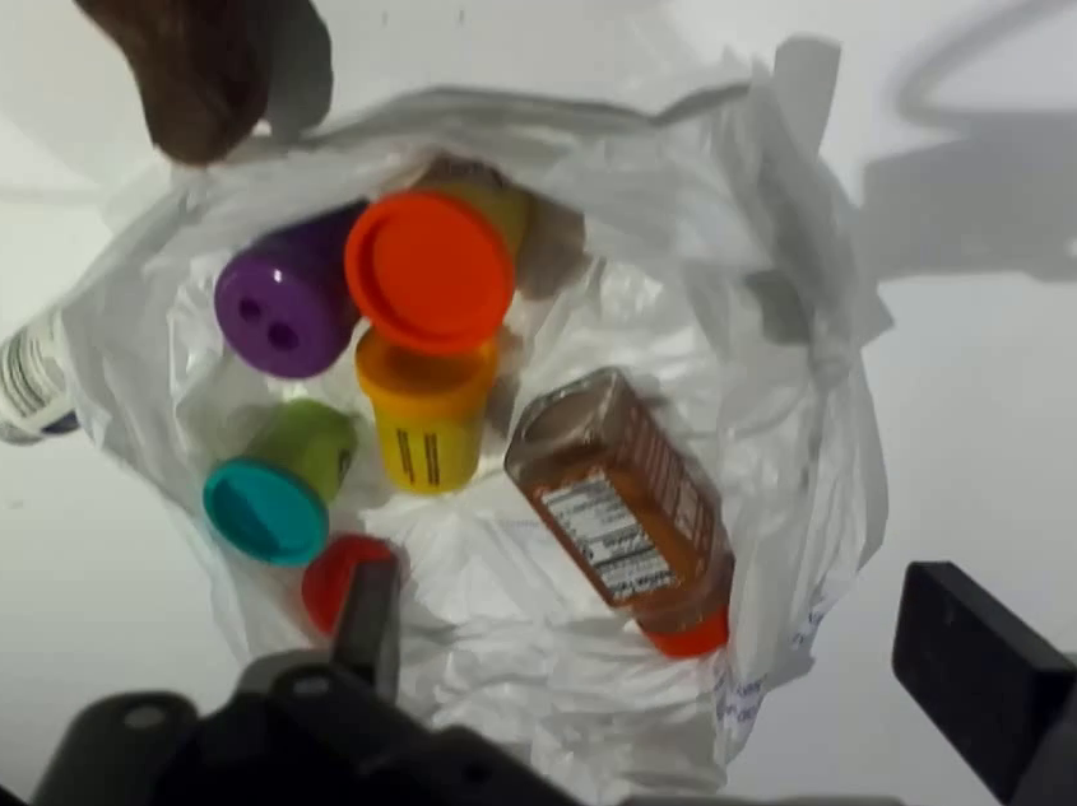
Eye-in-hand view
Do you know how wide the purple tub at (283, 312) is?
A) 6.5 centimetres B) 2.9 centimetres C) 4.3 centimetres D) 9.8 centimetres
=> C)
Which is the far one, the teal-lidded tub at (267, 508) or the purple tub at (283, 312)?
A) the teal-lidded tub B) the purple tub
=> A)
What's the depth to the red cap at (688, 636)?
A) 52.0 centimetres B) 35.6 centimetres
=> B)
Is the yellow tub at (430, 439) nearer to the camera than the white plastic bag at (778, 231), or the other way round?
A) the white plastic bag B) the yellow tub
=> A)
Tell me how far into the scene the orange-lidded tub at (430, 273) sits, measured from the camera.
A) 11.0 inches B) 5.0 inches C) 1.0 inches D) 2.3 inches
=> A)
